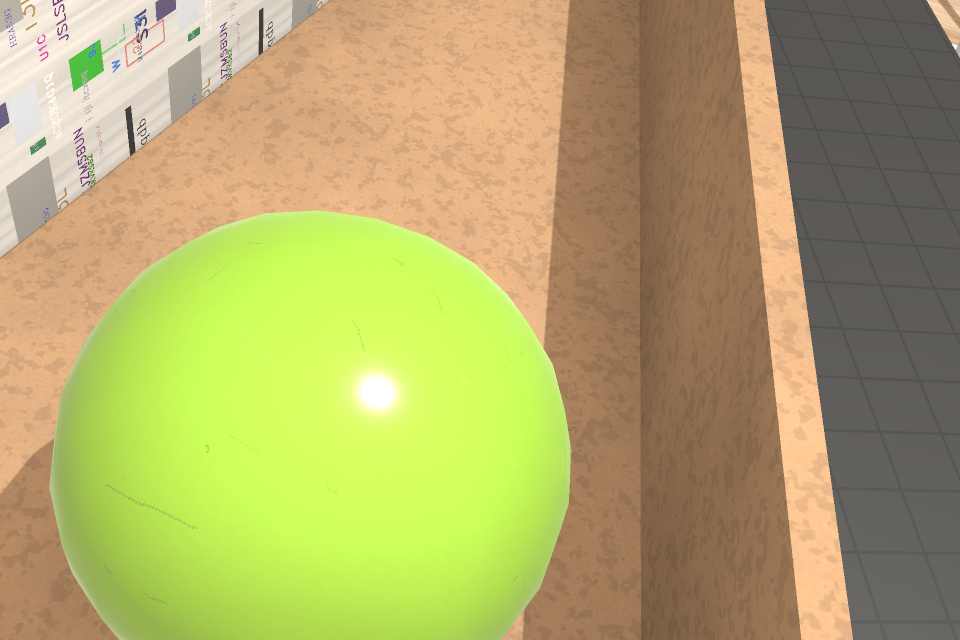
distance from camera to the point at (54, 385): 8.8in.
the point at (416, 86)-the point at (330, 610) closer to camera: The point at (330, 610).
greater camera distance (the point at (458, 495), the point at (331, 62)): The point at (331, 62).
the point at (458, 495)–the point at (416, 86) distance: 7.3in.
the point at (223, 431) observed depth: 5.4in.
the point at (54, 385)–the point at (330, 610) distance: 4.3in.
